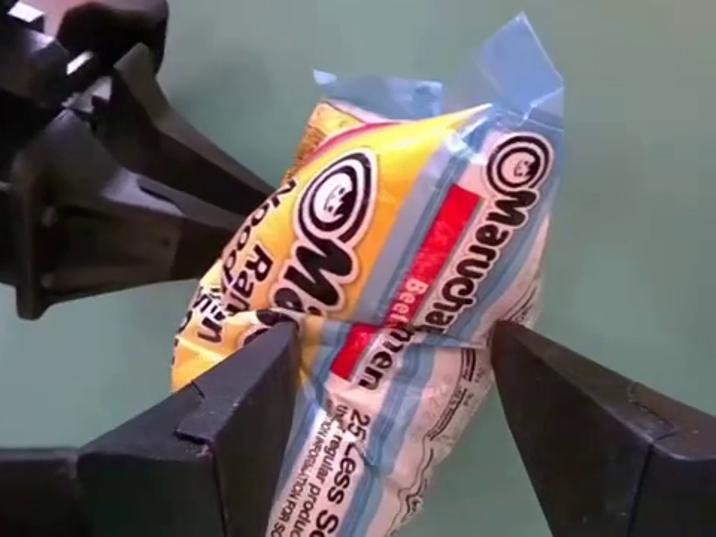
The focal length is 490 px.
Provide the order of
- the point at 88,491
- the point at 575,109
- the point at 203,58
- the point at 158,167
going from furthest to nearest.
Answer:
1. the point at 203,58
2. the point at 158,167
3. the point at 575,109
4. the point at 88,491

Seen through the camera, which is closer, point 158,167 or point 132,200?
point 132,200

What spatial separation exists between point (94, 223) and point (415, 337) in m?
0.100

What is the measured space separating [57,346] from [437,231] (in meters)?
0.255

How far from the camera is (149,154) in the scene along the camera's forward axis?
18.4 centimetres

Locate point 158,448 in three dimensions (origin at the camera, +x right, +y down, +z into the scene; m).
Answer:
(-0.023, 0.021, 0.057)

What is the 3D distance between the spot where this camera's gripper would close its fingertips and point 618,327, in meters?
0.056

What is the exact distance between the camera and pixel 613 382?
0.076m

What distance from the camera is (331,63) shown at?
0.613ft

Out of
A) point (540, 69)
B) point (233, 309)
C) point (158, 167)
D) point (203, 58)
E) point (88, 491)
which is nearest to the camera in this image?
point (88, 491)

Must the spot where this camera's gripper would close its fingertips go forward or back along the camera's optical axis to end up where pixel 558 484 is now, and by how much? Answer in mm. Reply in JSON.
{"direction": "back", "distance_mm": 28}

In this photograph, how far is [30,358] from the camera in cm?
28.2

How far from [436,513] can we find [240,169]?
0.137m

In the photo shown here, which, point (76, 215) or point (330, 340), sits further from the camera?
point (76, 215)

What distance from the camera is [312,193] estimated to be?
3.99 inches

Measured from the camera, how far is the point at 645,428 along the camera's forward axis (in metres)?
0.062

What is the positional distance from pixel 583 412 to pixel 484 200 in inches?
1.61

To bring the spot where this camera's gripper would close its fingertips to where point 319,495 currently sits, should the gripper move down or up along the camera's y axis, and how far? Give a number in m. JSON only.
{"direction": "down", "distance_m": 0.029}

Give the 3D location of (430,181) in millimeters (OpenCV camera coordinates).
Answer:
(14, -16, 92)

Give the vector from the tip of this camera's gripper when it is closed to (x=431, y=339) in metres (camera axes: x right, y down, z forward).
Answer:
(0.004, -0.004, -0.005)

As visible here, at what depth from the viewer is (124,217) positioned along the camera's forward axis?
143 mm

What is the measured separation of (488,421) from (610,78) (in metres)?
0.100

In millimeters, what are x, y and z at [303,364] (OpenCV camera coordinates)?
(-12, 21, 107)

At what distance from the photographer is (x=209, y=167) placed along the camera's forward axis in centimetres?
18.4

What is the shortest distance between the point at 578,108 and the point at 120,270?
14.5 centimetres

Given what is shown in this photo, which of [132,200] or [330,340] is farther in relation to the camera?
[132,200]

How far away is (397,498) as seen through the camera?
4.25 inches
